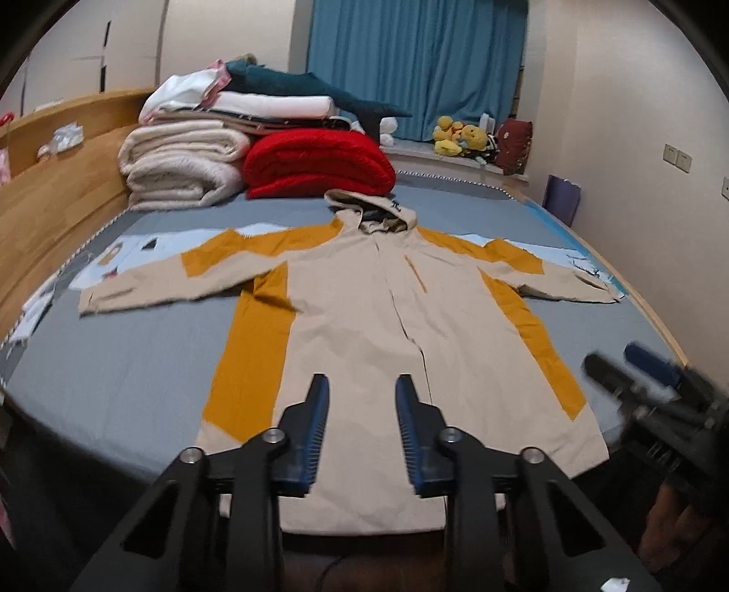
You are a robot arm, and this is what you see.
Prompt: Is the spot at (283,99) more in the foreground than the spot at (362,429)?
Response: no

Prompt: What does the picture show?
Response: A beige and mustard-yellow jacket is spread out on a bed with folded bedding behind it, seen past black gripper fingers.

Prompt: Tell which is farther away: the red quilt at (319,162) or the spot at (210,429).
Response: the red quilt at (319,162)

Prompt: Please give distance of the spot at (480,179) from the red quilt at (319,162).
Response: 103.5 centimeters

Prompt: From this vantage point, how far off is the spot at (193,235)?
Response: 70.9 centimeters

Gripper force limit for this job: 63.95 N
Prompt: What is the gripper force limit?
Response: The gripper force limit is 63.95 N.

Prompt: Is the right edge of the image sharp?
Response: No, the dark gripper there is blurry.

